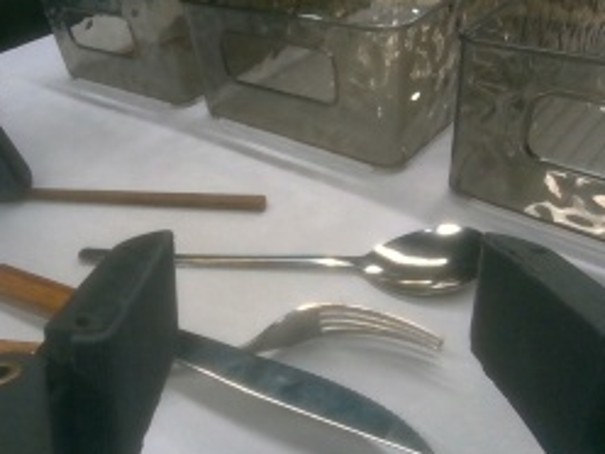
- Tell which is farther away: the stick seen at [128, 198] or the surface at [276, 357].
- The stick seen at [128, 198].
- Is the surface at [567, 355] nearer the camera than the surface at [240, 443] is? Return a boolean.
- True
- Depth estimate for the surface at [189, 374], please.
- About 19.3 centimeters.
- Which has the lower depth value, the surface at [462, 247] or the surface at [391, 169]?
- The surface at [462, 247].
